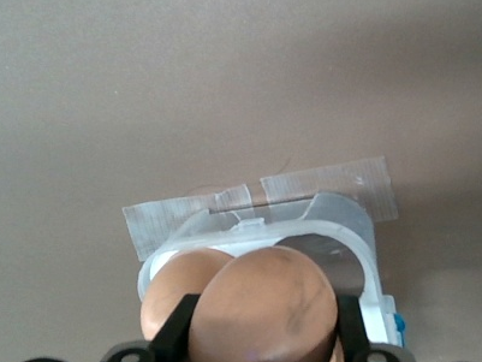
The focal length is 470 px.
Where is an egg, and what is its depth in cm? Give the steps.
Location: (263, 326)
Opposite edges: (189, 333), (334, 333)
Span in pixels = 334 - 189 = 145 px
Real span: about 4.0 cm
Depth = focal length * real span / span in pixels = 470 * 4.0 / 145 = 13.0 cm
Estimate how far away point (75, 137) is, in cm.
22.0
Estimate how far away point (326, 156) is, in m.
0.203
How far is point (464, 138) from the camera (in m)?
0.191
